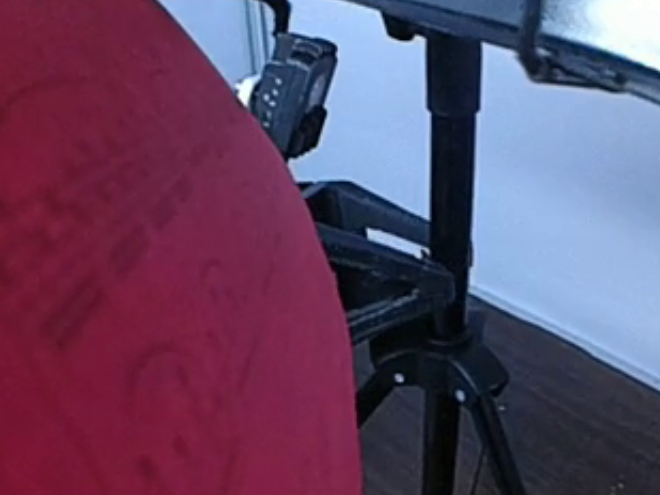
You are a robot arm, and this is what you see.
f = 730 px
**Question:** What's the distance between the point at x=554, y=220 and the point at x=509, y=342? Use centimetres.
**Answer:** ~14.1 cm

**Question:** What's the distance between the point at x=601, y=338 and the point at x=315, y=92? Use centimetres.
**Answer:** ~55.6 cm

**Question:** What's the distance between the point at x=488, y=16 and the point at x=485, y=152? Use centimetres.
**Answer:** ~65.9 cm

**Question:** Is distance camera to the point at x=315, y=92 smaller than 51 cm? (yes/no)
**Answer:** yes

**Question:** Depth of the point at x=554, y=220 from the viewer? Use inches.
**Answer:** ~29.8 in

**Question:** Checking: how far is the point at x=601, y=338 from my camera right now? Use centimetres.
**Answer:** ~75.6 cm

